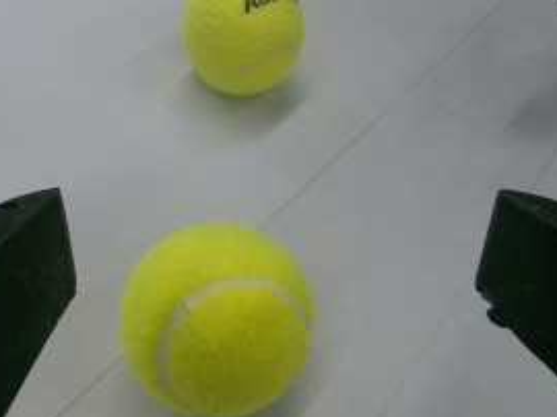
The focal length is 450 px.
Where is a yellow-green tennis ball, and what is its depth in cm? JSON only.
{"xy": [215, 304], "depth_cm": 12.9}
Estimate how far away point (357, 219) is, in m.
0.228
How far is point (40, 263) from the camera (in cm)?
8.0
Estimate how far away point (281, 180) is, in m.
0.237
